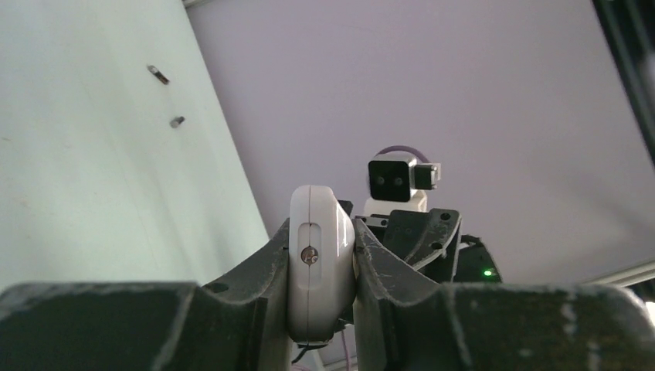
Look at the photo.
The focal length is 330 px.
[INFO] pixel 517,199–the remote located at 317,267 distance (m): 0.836
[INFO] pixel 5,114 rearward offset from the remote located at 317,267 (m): 0.179
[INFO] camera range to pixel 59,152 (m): 0.317
